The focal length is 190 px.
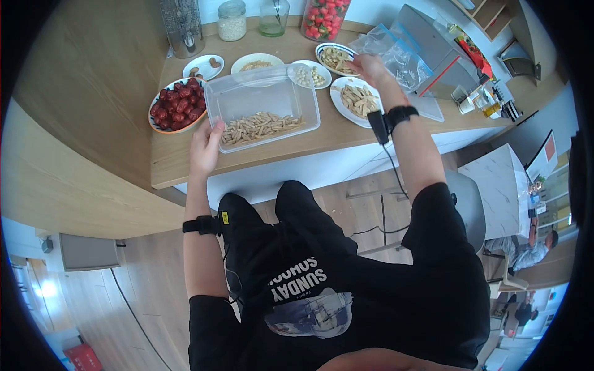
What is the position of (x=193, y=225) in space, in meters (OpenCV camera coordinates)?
(-0.188, 0.086, 0.317)

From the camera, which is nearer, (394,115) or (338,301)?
(338,301)

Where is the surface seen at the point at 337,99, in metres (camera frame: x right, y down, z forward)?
(0.122, -0.218, 0.484)

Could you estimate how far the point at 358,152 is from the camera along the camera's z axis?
0.82 meters

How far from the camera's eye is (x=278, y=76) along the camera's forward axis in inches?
18.80

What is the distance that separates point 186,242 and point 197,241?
0.03 m

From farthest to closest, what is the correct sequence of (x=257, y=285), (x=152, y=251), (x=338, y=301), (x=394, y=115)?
(x=152, y=251), (x=257, y=285), (x=394, y=115), (x=338, y=301)

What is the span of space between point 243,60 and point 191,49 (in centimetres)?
21.7

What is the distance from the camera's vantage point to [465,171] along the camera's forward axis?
1.44 m

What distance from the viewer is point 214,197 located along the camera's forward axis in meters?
0.74

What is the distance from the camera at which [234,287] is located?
40.8 centimetres

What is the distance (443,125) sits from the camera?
2.197ft

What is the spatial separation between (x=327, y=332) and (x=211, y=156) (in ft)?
1.16

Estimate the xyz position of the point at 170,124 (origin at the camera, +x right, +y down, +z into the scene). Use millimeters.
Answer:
(-287, -128, 366)

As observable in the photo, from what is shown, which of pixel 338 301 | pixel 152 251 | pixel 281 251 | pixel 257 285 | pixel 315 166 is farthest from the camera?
pixel 152 251

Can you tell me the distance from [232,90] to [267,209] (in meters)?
0.93

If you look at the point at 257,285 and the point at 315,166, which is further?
the point at 315,166

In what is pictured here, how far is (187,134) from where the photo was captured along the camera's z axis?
406 mm

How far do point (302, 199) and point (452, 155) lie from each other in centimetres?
217.2

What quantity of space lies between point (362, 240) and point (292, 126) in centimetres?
111.4

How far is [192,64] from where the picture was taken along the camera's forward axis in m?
0.45

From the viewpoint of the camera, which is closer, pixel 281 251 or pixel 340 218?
pixel 281 251

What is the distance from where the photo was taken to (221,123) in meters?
0.33
